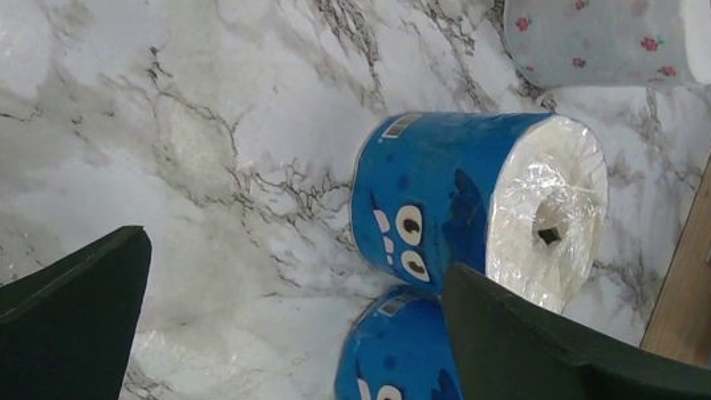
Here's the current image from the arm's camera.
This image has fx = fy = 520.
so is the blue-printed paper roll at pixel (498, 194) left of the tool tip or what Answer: nope
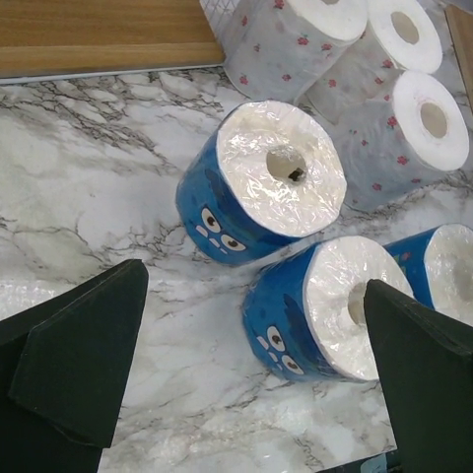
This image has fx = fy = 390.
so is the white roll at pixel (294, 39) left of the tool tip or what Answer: nope
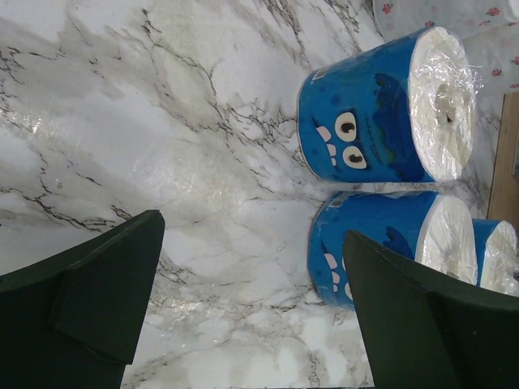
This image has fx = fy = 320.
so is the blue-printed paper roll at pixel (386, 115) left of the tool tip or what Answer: nope
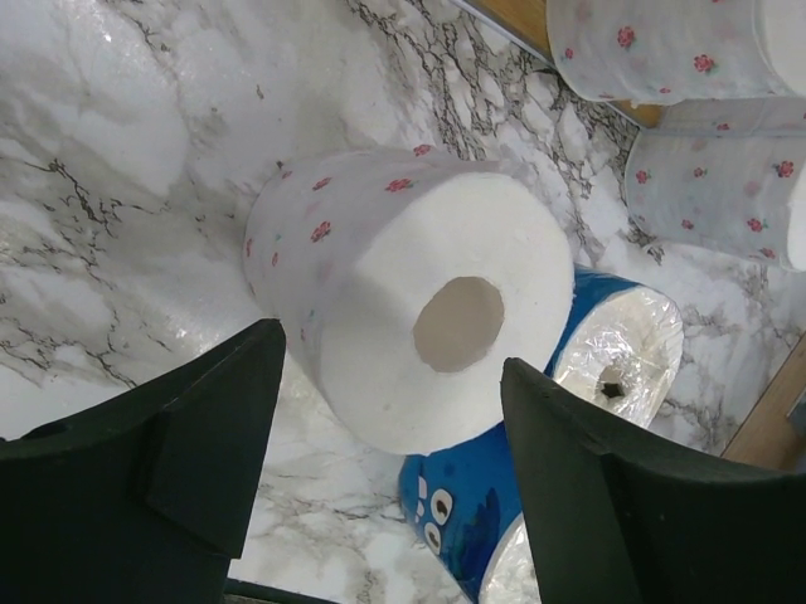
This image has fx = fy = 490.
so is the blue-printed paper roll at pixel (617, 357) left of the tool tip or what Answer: nope
